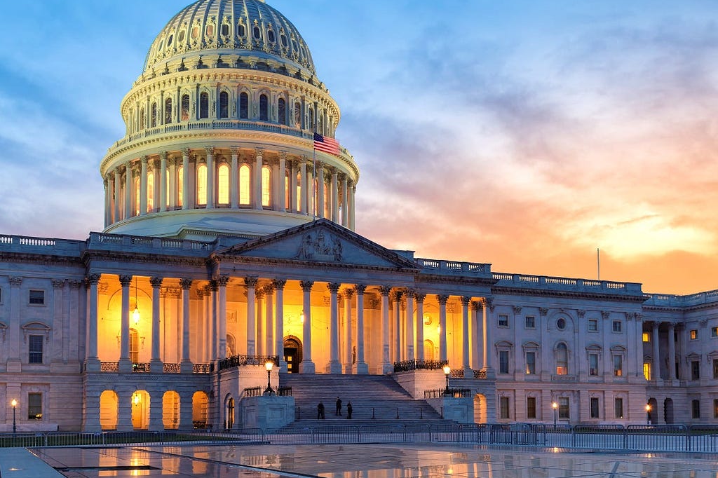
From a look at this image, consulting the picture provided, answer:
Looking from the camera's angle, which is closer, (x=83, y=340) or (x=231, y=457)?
(x=231, y=457)

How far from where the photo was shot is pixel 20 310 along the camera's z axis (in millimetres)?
78200

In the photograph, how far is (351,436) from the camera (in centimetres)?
5381

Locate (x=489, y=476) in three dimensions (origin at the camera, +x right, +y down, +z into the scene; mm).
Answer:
(2713, 4934, 21033)

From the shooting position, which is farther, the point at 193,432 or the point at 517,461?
the point at 193,432

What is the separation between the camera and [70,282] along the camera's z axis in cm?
7984

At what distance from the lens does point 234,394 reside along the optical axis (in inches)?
2880

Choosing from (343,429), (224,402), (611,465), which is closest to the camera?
(611,465)

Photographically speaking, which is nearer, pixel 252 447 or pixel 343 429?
pixel 252 447

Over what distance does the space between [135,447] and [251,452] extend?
7803 mm

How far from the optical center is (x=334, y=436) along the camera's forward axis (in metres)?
53.6

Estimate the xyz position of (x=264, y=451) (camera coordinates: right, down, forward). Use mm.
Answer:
(-3309, 7469, 35731)

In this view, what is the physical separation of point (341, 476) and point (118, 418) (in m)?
57.7

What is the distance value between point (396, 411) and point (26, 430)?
27.4 m

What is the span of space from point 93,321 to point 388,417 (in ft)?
78.9

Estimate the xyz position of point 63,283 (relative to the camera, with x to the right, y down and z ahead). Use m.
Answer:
(-23.17, 3.48, 79.66)

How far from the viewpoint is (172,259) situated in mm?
80026

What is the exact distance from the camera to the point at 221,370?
77071 mm

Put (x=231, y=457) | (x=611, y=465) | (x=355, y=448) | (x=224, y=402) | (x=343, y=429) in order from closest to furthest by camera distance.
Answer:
(x=611, y=465) < (x=231, y=457) < (x=355, y=448) < (x=343, y=429) < (x=224, y=402)

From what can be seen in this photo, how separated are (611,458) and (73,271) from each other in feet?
194

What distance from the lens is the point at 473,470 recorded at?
75.8 feet

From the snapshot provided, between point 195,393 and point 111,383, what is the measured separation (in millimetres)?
6751

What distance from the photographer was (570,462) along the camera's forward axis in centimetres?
2612
